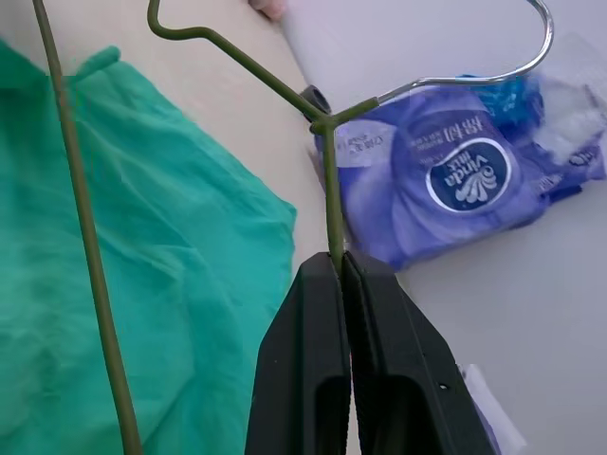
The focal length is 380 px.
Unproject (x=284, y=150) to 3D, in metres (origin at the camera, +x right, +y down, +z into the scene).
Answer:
(-0.022, -0.108, 0.514)

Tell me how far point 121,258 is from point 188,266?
0.043m

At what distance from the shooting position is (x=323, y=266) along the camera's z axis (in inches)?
3.35

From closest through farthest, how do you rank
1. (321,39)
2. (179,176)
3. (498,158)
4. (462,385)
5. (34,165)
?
1. (462,385)
2. (34,165)
3. (179,176)
4. (498,158)
5. (321,39)

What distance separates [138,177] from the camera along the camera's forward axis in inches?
9.66

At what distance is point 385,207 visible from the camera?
517 mm

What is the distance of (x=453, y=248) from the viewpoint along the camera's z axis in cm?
51.5

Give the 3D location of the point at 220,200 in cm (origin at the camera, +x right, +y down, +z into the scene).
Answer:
(-6.8, -2.4, 31.7)

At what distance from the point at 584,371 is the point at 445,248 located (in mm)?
284

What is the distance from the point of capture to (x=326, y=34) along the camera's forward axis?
2.455 feet

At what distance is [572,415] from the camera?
54.2 cm

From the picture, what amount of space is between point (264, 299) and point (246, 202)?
9.7cm

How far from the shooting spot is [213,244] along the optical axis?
10.99 inches

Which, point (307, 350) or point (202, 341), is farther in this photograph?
point (202, 341)

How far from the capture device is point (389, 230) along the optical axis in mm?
508

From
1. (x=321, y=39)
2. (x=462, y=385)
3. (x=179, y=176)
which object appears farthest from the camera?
(x=321, y=39)

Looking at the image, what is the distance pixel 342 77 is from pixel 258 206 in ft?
1.556

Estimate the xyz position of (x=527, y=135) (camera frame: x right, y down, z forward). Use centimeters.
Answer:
(33.9, -14.0, 55.2)

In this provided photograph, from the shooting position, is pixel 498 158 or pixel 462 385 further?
pixel 498 158

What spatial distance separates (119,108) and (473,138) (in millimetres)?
462

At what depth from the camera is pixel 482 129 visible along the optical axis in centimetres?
53.2

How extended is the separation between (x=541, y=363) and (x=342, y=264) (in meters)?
0.618

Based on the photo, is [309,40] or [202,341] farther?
[309,40]
